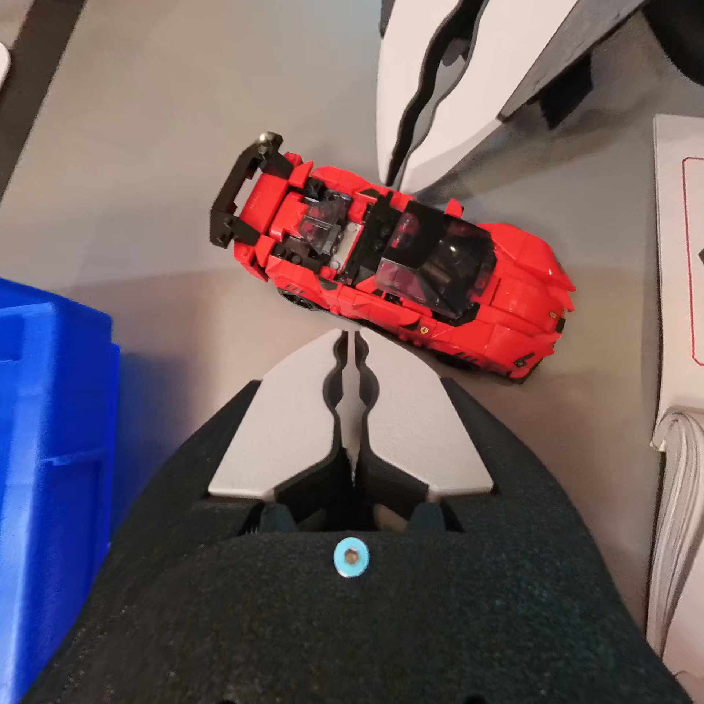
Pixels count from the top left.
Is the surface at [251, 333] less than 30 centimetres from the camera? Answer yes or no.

yes

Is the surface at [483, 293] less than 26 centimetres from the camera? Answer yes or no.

yes

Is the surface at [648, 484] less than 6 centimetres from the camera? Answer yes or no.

no

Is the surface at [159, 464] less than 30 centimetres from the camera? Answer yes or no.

yes

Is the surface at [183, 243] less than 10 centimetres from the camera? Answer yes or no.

no

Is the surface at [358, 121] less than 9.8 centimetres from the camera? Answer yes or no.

no

